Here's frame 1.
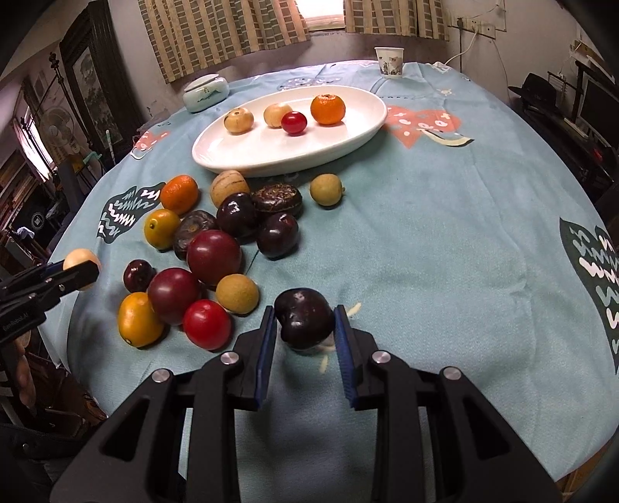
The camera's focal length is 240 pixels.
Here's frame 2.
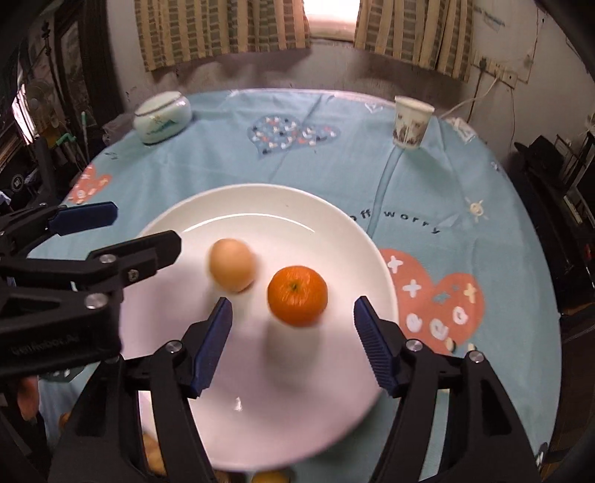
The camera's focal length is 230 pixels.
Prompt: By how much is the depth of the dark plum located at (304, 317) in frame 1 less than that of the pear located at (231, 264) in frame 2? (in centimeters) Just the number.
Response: 7.8

